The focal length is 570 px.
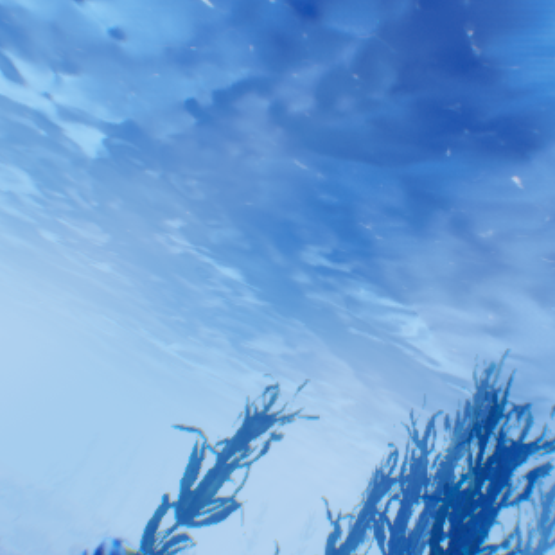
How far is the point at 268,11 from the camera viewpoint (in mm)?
9778

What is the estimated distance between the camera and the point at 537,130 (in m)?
8.65

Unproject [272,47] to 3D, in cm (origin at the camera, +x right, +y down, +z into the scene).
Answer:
(-3, -418, 1048)

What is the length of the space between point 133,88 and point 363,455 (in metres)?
32.6

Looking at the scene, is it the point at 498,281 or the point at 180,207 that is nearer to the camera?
the point at 498,281

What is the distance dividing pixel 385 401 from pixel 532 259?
1602 centimetres

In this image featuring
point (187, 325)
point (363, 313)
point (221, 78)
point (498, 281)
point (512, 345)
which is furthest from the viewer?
point (187, 325)

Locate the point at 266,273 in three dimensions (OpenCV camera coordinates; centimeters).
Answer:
(-21, -15, 2013)

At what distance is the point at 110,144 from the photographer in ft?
57.7

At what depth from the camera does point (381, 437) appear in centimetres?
3304

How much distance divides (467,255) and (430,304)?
3303mm

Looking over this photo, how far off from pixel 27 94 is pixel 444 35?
43.4ft

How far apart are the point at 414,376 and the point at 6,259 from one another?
2902 cm

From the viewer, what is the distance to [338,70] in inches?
395

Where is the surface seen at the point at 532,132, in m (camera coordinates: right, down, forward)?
(4.19, -2.40, 8.74)

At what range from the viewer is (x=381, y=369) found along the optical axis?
22735mm

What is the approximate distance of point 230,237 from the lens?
19.0 metres

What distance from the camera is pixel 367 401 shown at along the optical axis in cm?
2790

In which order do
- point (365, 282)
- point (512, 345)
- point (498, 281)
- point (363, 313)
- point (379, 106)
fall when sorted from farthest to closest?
point (363, 313) > point (365, 282) > point (512, 345) > point (498, 281) > point (379, 106)

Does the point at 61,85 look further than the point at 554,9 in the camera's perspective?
Yes

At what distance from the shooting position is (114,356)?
5598 centimetres

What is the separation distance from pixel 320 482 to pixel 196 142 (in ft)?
194

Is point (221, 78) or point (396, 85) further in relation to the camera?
point (221, 78)
